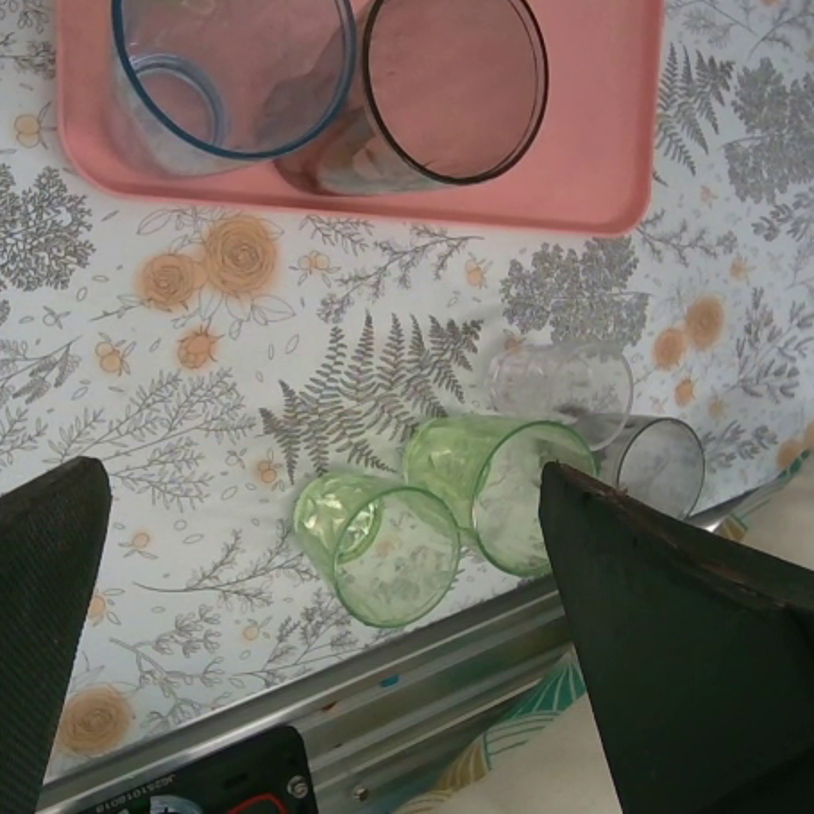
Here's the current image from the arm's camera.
Query: How far does the TCP still need to travel forward to reach the level of the tray located at x=582, y=179 (cm)? Digits only.
Result: 32.4
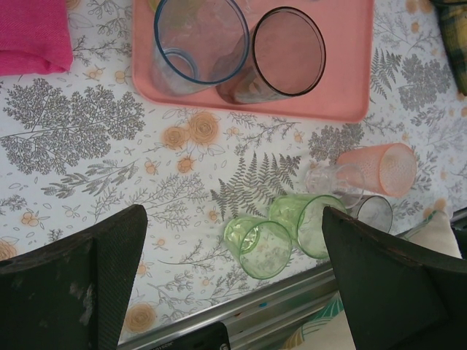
Query: How far does the TCP still need to travel forward to reach the level of the pale orange-pink tumbler located at x=388, y=165 (cm)? Digits only.
Result: 18.4
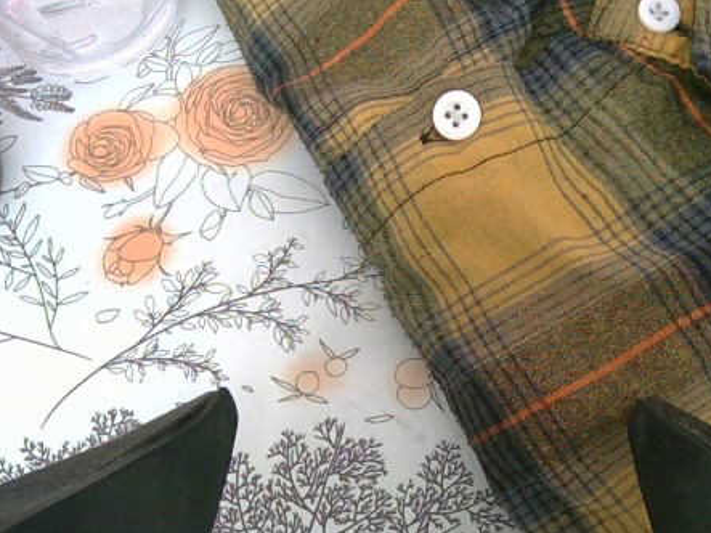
Query: How far does the TCP still need to travel forward to reach the level of the plaid shirt located at x=694, y=215 (cm)? Digits only.
Result: 4.1
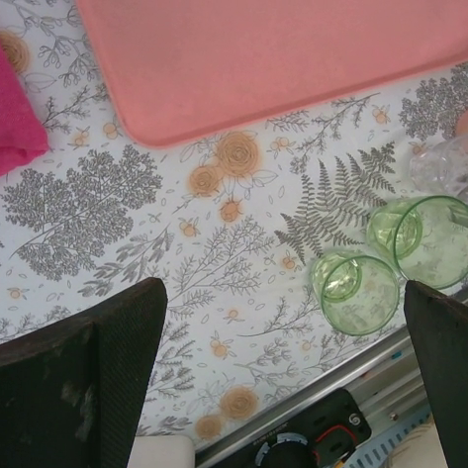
Query: How far does the TCP still need to travel forward to reach the level of the salmon-pink tray located at x=195, y=68 (cm)? Digits only.
Result: 27.3
